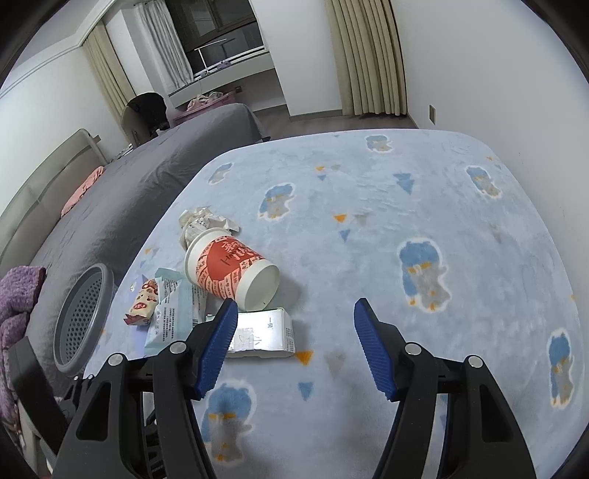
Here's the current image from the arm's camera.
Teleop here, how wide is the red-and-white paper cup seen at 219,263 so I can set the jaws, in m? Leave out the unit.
0.056
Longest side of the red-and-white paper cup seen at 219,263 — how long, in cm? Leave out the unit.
10.0
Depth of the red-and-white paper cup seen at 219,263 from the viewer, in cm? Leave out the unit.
20.1
